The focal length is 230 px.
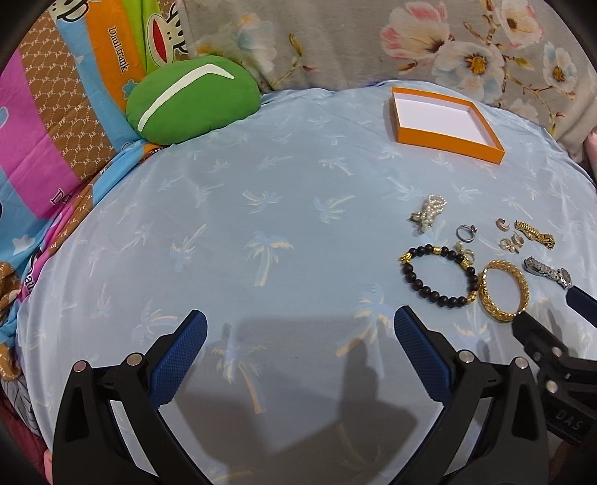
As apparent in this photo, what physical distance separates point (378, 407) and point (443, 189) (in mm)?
244

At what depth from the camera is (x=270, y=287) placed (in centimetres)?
17.1

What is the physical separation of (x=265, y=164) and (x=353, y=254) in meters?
0.192

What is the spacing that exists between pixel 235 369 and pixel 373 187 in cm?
22.3

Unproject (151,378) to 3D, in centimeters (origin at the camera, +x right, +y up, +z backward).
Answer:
(-5.1, -4.7, -5.7)

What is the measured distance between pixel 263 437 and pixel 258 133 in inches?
17.26

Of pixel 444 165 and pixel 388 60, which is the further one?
pixel 388 60

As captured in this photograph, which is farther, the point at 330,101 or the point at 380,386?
the point at 330,101

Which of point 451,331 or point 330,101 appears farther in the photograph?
point 330,101

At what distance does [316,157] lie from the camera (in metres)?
0.303

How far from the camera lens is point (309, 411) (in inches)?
4.23

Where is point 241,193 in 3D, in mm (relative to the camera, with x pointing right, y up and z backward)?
(-67, 57, -261)

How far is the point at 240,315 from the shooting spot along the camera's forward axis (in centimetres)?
15.7

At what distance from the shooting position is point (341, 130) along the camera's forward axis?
0.361 m

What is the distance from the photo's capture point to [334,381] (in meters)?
0.119

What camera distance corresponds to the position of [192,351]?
9.1 centimetres

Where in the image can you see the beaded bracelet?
[437,276]

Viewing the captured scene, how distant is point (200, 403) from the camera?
0.370 ft
